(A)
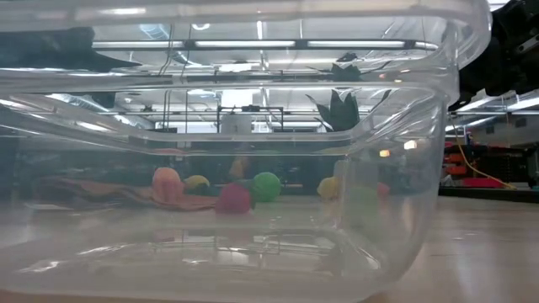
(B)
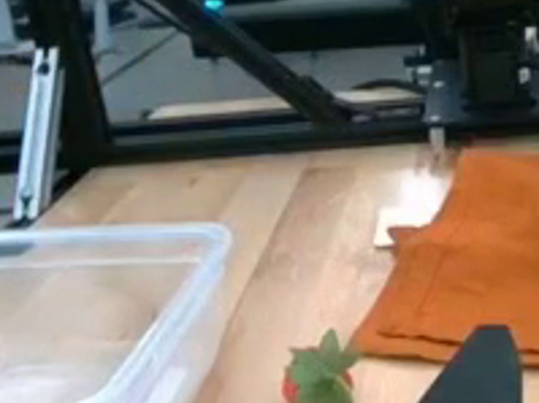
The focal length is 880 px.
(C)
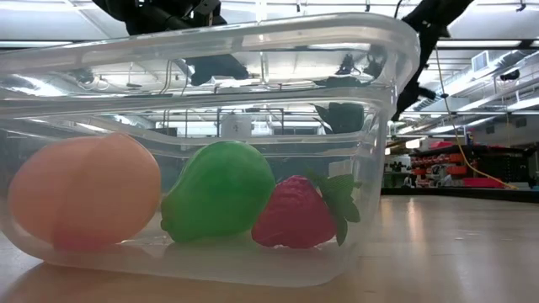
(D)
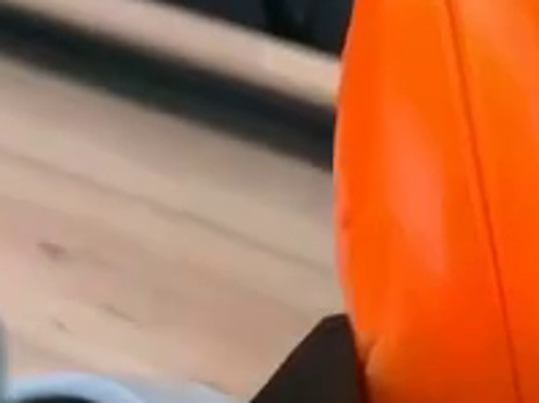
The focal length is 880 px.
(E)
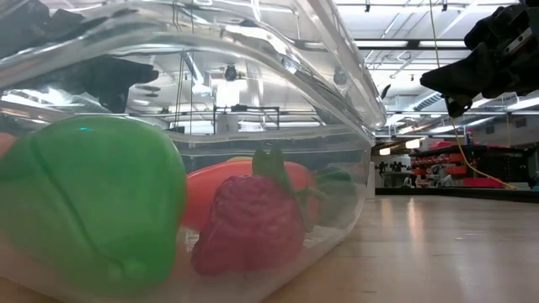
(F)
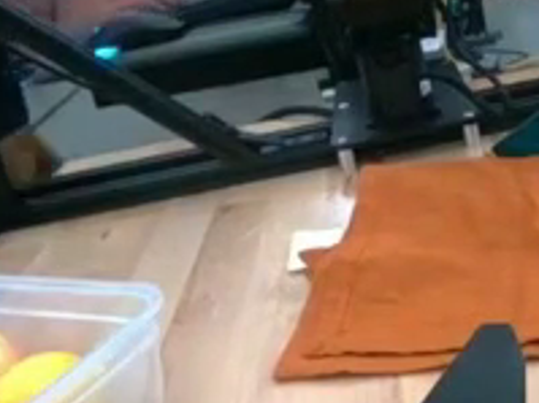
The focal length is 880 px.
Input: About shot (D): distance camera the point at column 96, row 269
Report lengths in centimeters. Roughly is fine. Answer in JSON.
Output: {"value_cm": 36}
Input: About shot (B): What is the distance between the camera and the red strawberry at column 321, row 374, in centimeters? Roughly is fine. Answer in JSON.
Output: {"value_cm": 40}
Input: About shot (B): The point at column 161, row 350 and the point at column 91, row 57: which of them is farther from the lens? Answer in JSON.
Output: {"value": "point at column 91, row 57"}
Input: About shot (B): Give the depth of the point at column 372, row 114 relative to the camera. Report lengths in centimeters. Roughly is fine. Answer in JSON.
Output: {"value_cm": 77}
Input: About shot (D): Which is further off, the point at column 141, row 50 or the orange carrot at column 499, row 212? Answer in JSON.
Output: {"value": "point at column 141, row 50"}
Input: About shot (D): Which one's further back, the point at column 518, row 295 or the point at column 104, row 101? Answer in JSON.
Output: {"value": "point at column 104, row 101"}
